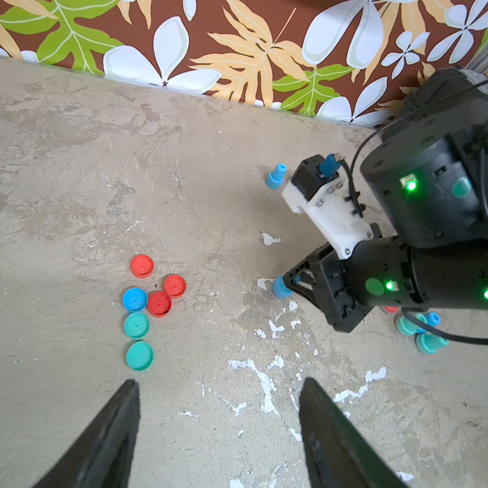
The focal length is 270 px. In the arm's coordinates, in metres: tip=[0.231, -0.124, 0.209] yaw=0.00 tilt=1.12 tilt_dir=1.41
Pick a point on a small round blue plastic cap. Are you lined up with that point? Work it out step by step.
Small round blue plastic cap: at (135, 297)
Where the gripper would land, going straight down: (155, 429)
Gap right in the image ≈ -0.039 m
Gap up in the image ≈ 0.113 m
Image right, in the arm's axes = (cos(yaw), sin(yaw)) = (cos(0.00), sin(0.00)) = (1.000, 0.000)
Image up, in the arm's axes = (-sin(yaw), cos(yaw)) = (0.000, 1.000)
Move = gap right × image right + gap up × image up = -0.039 × (1.000, 0.000) + 0.113 × (0.000, 1.000) = (-0.039, 0.113) m
New position = tip + move = (0.231, -0.124) + (-0.039, 0.113) = (0.192, -0.011) m
Distance to move = √((-0.039)² + 0.113²) = 0.120 m
Lined up (within 0.02 m)? 0.120 ≥ 0.02, so no
